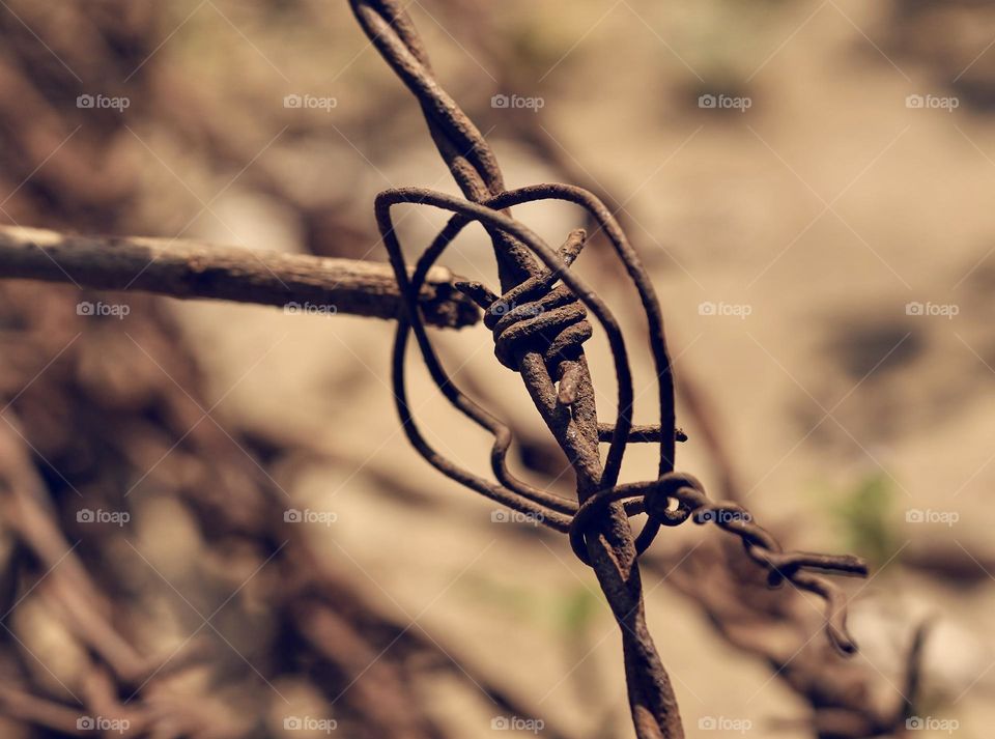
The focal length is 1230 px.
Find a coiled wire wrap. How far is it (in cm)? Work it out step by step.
Location: (559, 350)
Endpoints: (385, 193), (841, 649)
Apparent span = √((841 - 385)² + (649 - 193)²) = 645 px
Real span ≈ 5.8 cm
Depth = focal length × real span / apparent span = 1230 × 5.8 / 645 = 11.1 cm
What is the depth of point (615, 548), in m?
0.107
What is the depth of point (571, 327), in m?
0.111
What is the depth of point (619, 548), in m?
0.107
